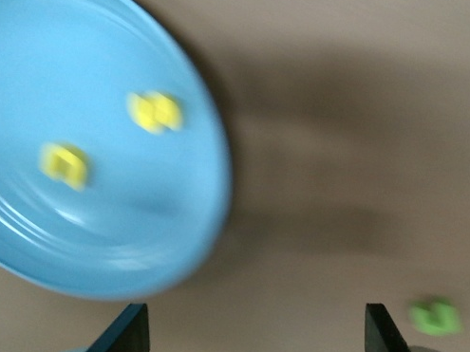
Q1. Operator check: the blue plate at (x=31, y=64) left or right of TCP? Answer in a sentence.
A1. The blue plate at (x=31, y=64) is positioned to the gripper's left.

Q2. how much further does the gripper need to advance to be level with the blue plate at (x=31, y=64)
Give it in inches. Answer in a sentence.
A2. The forward distance from the fingertips along the approach axis to the blue plate at (x=31, y=64) is 2 in.

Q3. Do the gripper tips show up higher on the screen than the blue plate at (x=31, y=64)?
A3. No.

